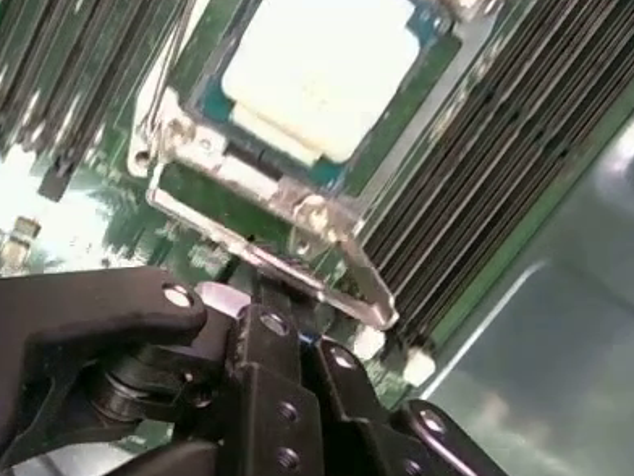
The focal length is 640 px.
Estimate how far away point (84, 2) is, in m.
0.167
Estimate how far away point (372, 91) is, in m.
0.177
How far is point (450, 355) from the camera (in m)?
0.221
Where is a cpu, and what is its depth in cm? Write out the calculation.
Position in the image: (321, 52)
Endpoints: (256, 16), (389, 99)
Size in the image = √((389 - 256)² + (99 - 16)²) = 157 px
Physical size ≈ 4.3 cm
Depth = focal length · physical size / size in the image = 640 · 4.3 / 157 = 17.5 cm
